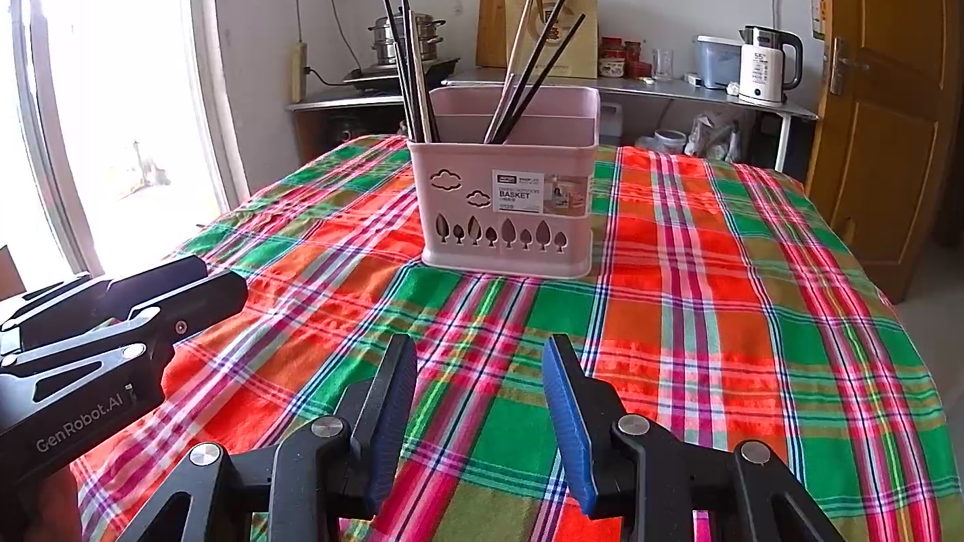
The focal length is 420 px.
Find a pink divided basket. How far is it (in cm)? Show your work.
Pixel: (511, 207)
Edge pixels: (414, 174), (592, 183)
Size in pixels = sqrt((592 - 414)**2 + (183 - 174)**2) = 178 px
True size ~ 13.7 cm
Distance = focal length * true size / size in pixels = 420 * 13.7 / 178 = 32.3 cm
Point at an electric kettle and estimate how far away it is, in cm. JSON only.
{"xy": [763, 85], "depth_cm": 94.1}
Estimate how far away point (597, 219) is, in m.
0.416
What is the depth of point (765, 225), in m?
0.387
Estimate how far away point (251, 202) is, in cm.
51.5
